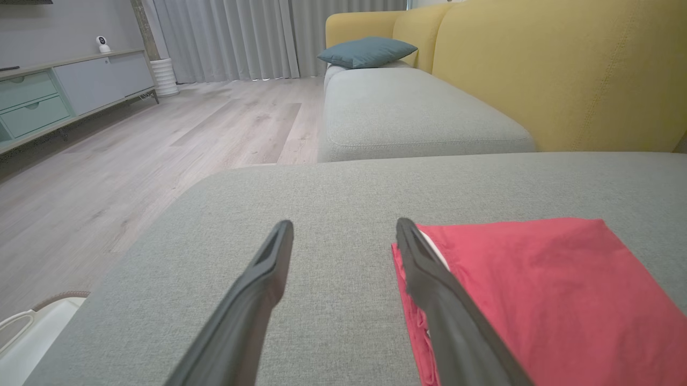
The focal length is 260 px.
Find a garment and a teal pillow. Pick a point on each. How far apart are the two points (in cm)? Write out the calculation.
Garment: at (587, 322), depth ~ 17.8 cm
Teal pillow: at (373, 51), depth ~ 155.2 cm
Difference in the image plane ~ 100.0 cm
Depth difference = 155.2 - 17.8 = 137.4 cm
Distance = sqrt(difference in the image plane**2 + depth difference**2) = sqrt(100.0**2 + 137.4**2) = 169.9 cm
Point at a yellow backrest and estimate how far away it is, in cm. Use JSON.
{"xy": [573, 63], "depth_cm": 57.9}
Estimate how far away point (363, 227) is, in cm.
31.0
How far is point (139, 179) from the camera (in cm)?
125.8
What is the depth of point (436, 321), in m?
0.072
